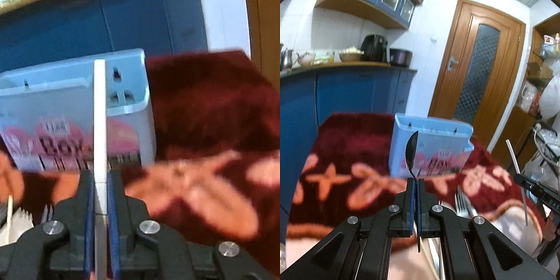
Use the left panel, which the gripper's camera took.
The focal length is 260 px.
- the red flowered blanket near <245, 140> vs the white chopstick near <99, 114> depth delta (mm): 160
- distant one of the spot at pixel <249, 74>, the pale spoon near <17, 226>: spot at pixel <249, 74>
- closest between the spot at pixel <156, 80> and the spot at pixel <39, 73>: spot at pixel <39, 73>
- the spot at pixel <228, 18> depth (from camera) (mm): 1334
- the spot at pixel <108, 149> depth (from camera) (mm): 272
- the spot at pixel <202, 249> vs the spot at pixel <224, 16> farther: spot at pixel <224, 16>
